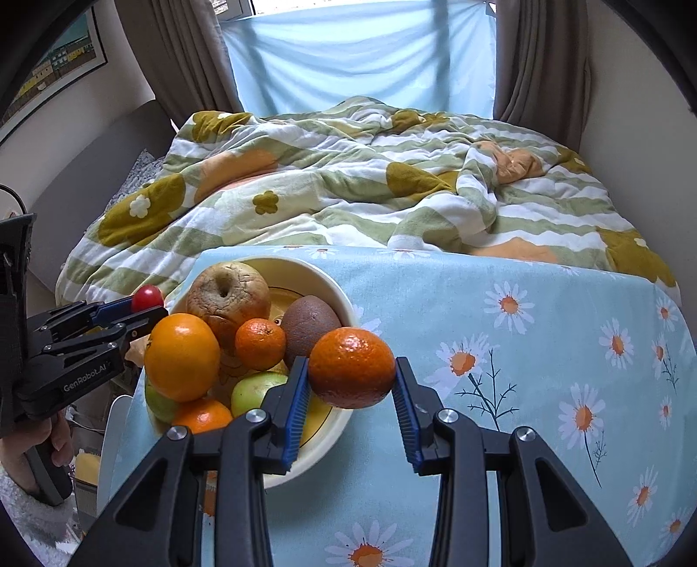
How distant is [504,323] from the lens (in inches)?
8.20

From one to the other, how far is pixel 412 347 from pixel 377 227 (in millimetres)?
371

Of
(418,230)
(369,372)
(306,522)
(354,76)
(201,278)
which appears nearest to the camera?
(369,372)

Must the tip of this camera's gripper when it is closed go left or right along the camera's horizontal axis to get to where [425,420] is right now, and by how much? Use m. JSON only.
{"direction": "right", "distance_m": 0.022}

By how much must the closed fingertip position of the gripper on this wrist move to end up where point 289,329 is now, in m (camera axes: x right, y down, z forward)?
(-0.044, -0.014, 0.059)

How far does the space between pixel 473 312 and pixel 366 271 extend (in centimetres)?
10.9

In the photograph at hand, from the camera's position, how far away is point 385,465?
16.4cm

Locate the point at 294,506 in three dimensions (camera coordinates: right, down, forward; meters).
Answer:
(-0.040, 0.154, 0.152)

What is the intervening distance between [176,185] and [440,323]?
30.96 inches

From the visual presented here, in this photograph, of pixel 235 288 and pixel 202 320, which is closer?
pixel 202 320

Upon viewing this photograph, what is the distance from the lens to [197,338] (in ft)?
0.465

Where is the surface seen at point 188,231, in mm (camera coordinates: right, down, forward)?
(-407, -169, 577)

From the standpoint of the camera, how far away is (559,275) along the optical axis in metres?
0.225

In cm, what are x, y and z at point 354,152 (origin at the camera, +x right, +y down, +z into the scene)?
(1.4, -40.5, 66.7)

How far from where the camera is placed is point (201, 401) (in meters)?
0.145

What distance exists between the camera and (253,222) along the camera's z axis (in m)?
0.599

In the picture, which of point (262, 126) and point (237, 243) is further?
point (262, 126)

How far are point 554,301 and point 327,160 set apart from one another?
67.9 cm

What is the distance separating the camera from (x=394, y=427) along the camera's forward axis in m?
0.179

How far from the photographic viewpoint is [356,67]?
0.936 m

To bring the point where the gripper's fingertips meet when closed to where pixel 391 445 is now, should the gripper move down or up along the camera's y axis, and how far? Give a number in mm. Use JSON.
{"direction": "down", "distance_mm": 70}

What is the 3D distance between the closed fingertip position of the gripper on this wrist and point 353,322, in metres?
0.063

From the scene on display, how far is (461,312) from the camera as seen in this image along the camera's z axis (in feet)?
0.724

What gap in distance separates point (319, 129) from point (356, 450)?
2.770 ft

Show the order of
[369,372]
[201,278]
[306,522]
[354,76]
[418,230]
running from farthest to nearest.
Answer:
1. [354,76]
2. [418,230]
3. [201,278]
4. [306,522]
5. [369,372]

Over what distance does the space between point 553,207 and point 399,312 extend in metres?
0.641

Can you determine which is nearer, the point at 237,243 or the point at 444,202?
the point at 444,202
